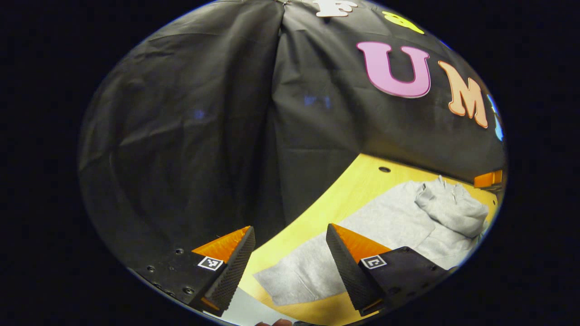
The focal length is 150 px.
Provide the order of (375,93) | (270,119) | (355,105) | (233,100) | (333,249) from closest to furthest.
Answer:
1. (333,249)
2. (233,100)
3. (375,93)
4. (355,105)
5. (270,119)

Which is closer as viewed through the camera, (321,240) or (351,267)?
(351,267)

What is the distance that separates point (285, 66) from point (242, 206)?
0.734 metres

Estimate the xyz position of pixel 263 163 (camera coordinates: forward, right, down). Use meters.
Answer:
(0.642, -0.119, -0.008)

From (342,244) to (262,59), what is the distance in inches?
26.97

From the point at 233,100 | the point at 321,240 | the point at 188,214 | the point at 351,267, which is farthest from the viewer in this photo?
the point at 233,100

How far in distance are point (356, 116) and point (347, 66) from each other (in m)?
0.264

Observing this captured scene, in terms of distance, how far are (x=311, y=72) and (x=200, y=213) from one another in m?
0.759

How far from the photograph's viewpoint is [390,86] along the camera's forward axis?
38.9 centimetres

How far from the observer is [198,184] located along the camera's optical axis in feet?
1.133

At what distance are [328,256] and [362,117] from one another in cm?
59.1

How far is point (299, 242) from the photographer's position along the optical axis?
0.741ft

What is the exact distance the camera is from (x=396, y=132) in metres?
0.483

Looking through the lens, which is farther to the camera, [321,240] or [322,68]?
[322,68]

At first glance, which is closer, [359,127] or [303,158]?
[359,127]

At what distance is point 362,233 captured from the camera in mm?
227

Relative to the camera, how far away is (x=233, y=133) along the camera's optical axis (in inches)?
16.80

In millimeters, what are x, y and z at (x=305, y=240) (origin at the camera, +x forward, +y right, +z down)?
(230, 29, 155)

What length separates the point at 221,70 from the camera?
29.9 centimetres

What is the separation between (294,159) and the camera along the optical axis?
70.8 centimetres

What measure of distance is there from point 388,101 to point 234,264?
2.234 feet

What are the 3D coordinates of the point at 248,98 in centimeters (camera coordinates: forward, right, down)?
(45.2, -14.6, -27.2)

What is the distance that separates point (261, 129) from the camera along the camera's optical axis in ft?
1.858
